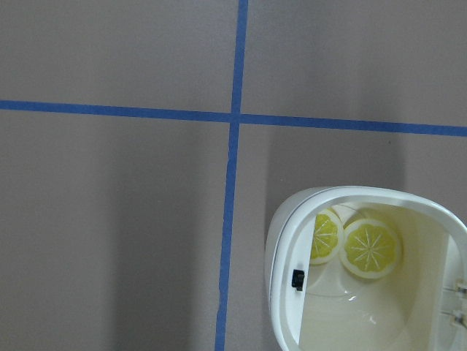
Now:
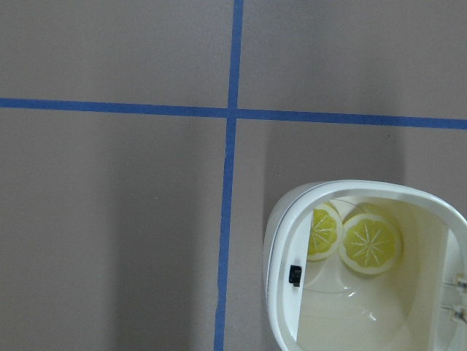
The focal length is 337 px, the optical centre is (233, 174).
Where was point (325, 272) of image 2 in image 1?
[325, 276]
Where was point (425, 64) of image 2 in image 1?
[426, 72]
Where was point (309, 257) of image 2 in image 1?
[311, 262]
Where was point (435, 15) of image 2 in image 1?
[436, 24]
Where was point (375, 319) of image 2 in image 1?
[375, 323]
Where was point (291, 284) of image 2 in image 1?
[294, 288]
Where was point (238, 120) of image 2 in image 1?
[241, 125]
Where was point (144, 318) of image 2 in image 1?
[146, 320]
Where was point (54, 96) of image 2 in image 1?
[59, 100]
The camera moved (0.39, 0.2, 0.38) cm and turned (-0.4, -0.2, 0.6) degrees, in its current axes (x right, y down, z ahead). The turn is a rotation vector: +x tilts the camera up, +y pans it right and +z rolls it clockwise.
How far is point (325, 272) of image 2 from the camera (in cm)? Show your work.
Match in image 1: (325, 276)
Lens distortion: small
With the camera's turn undone = (325, 276) rotated by (0.4, 0.2, -0.6) degrees = (327, 273)
Parallax in x = 327 − 325 = 2 px, too small to triangulate
Estimated depth ≈ 34.7 cm
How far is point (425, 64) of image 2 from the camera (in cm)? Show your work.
Match in image 1: (426, 72)
Lens distortion: small
With the camera's turn undone = (426, 72) rotated by (0.4, 0.2, -0.6) degrees = (427, 67)
Parallax in y = 67 − 64 = 3 px, too small to triangulate
Estimated depth ≈ 34.9 cm
